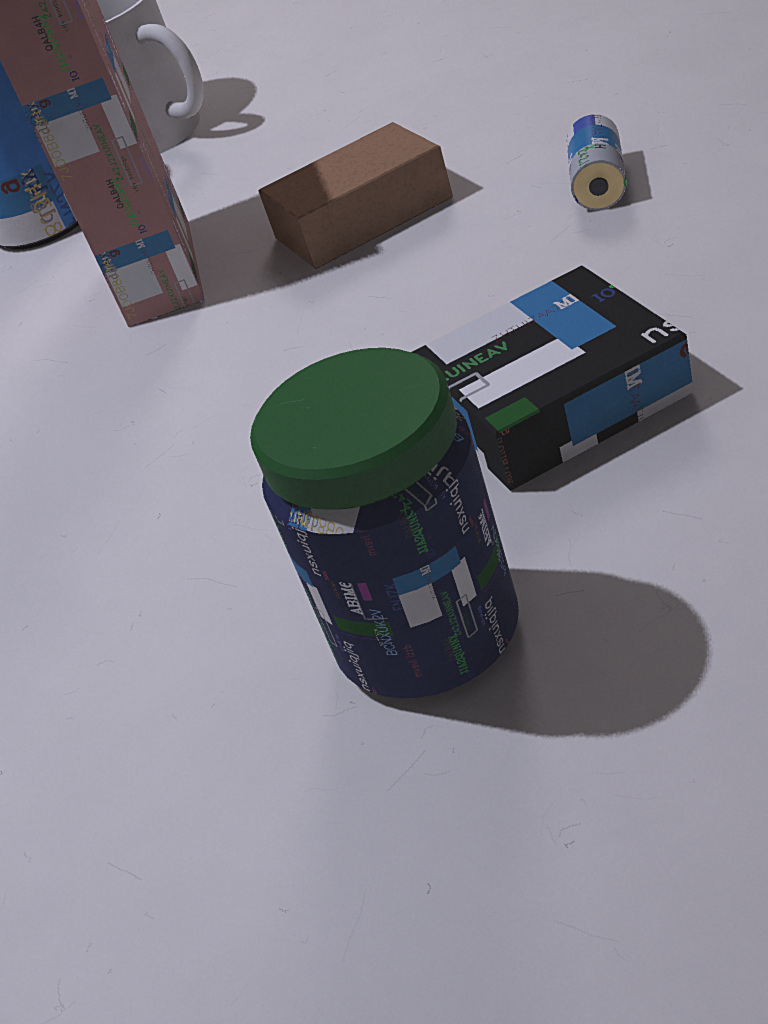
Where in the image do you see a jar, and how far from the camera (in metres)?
(387,520), 0.336 metres

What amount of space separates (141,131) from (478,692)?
0.362m

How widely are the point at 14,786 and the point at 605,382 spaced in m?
0.250

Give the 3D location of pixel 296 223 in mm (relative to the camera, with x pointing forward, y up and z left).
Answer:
(604, 143, 43)

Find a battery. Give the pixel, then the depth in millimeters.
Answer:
(595,162), 569 millimeters

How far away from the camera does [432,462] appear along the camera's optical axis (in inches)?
13.23

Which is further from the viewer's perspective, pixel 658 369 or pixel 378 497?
pixel 658 369

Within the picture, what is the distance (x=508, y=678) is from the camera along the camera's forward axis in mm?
387

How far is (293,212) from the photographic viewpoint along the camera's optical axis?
1.978 feet

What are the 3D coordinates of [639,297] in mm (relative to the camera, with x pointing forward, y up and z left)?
(523, 92, -110)

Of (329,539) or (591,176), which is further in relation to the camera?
(591,176)

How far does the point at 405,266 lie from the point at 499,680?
0.272m

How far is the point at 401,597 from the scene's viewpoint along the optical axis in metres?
0.353

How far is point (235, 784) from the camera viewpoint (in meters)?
0.384

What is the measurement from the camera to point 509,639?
1.278 feet

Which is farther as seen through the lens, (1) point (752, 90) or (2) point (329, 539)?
(1) point (752, 90)

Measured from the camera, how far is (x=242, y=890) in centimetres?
35.5

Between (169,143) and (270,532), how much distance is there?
408 millimetres

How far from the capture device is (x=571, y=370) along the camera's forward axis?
44.9 centimetres
